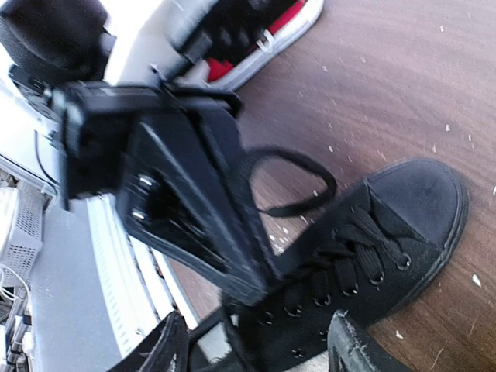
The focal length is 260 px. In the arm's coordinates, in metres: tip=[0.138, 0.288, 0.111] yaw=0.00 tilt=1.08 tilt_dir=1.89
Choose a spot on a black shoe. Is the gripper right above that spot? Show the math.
Black shoe: pixel (384, 238)
Where the gripper would land: (303, 326)
Offset right in the image ~ 0.051 m
Offset up in the image ~ 0.040 m
Image right, in the arm's axes = (cos(yaw), sin(yaw)) = (cos(0.00), sin(0.00)) = (1.000, 0.000)
Image up, in the arm's axes = (-sin(yaw), cos(yaw)) = (0.000, 1.000)
Move = offset right * image right + offset up * image up = 0.051 * (1.000, 0.000) + 0.040 * (0.000, 1.000) = (0.051, 0.040) m
Target = tip + move = (0.138, 0.288) + (0.051, 0.040) = (0.189, 0.328) m
Distance to move = sqrt(0.051**2 + 0.040**2) = 0.065 m
Lined up (within 0.02 m)? 0.065 >= 0.02, so no
